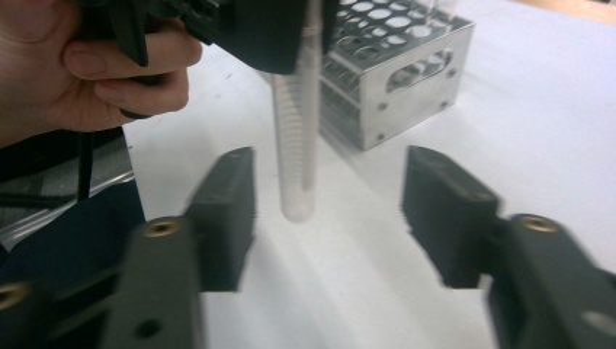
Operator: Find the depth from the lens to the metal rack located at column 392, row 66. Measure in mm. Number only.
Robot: 220
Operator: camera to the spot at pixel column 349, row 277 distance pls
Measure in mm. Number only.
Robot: 192
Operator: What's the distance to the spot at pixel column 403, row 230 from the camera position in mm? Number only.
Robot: 208
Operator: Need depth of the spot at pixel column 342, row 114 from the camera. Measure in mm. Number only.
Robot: 270
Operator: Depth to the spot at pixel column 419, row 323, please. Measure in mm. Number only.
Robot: 169
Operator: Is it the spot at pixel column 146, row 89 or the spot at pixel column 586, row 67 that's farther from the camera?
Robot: spot at pixel column 586, row 67
